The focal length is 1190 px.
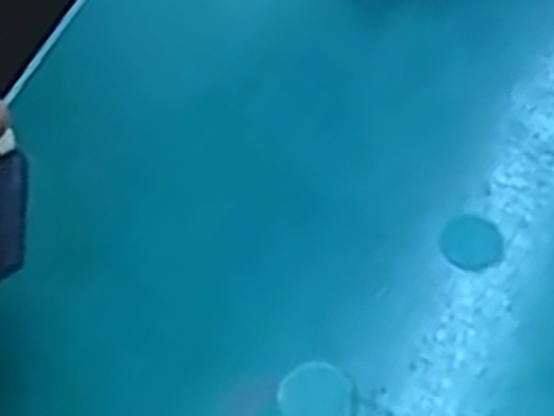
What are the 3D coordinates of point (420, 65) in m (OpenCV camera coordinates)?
(0.036, -0.036, 0.294)

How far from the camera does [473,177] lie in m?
0.275

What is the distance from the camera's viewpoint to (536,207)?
271 mm

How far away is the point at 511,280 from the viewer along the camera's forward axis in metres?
0.263

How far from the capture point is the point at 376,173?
0.914 feet

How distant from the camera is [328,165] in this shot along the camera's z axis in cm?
28.3

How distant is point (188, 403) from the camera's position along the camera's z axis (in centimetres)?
25.2

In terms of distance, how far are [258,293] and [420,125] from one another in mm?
58

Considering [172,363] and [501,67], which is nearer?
[172,363]

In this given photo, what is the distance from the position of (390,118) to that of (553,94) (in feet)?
0.131

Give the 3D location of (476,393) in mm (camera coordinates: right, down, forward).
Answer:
(42, 39, 250)

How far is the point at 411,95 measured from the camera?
289 mm

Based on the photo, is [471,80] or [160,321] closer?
[160,321]

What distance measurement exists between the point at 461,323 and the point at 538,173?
0.044 meters

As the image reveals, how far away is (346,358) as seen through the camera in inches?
9.90

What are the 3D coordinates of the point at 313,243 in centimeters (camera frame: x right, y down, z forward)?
(0.8, 0.8, 26.9)

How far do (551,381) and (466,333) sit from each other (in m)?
0.021

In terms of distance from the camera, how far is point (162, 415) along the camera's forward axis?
251 millimetres

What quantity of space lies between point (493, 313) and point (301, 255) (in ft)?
0.146
